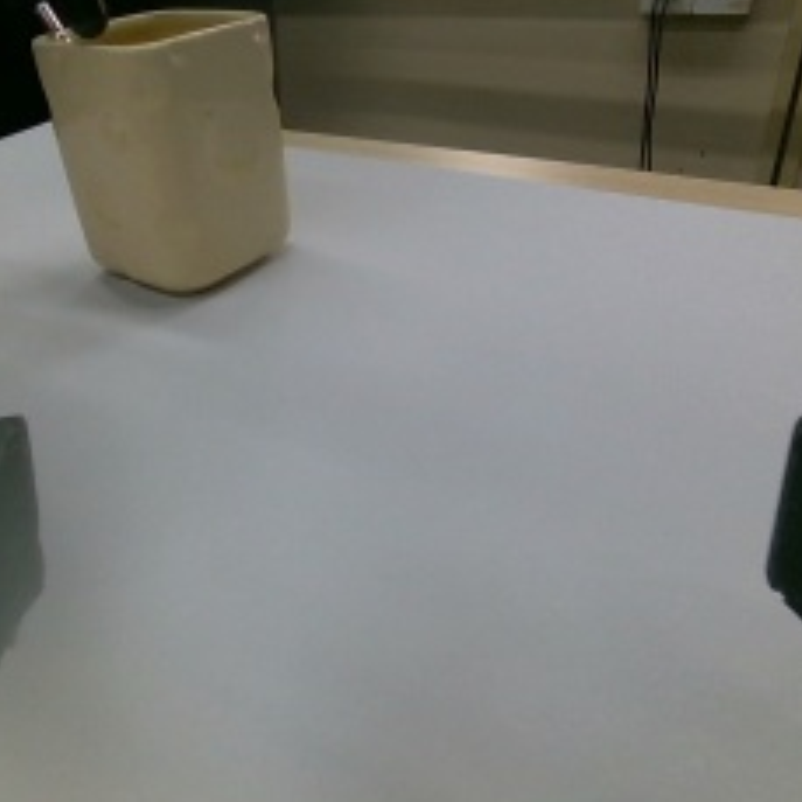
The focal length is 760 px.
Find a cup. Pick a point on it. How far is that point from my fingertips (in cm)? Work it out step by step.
Where the fingertips would meet: pixel (394, 435), depth: about 11.2 cm
Cup: pixel (159, 89), depth: about 29.3 cm
Forward = object depth - fingertip depth = 29.3 - 11.2 = 18.1 cm
Right of the fingertips: about -7.7 cm
Down from the fingertips: about -12.3 cm
Total distance = sqrt(forward^2 + right^2 + down^2) = sqrt(18.1^2 + (-7.7)^2 + (-12.3)^2) = 23.2 cm
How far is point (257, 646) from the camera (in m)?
0.19
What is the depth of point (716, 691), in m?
0.16
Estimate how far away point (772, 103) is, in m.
1.26
